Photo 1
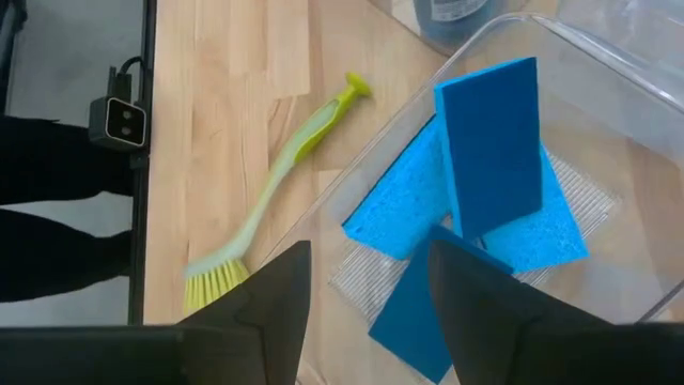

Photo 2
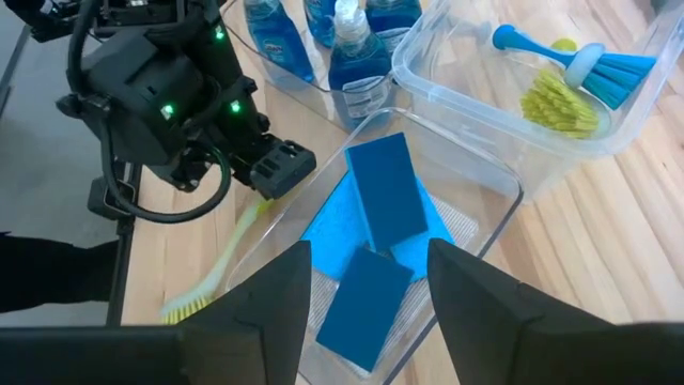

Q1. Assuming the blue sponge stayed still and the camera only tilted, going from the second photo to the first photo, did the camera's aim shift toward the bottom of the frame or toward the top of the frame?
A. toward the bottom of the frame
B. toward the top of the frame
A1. A.

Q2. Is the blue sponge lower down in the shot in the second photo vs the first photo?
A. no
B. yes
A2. B.

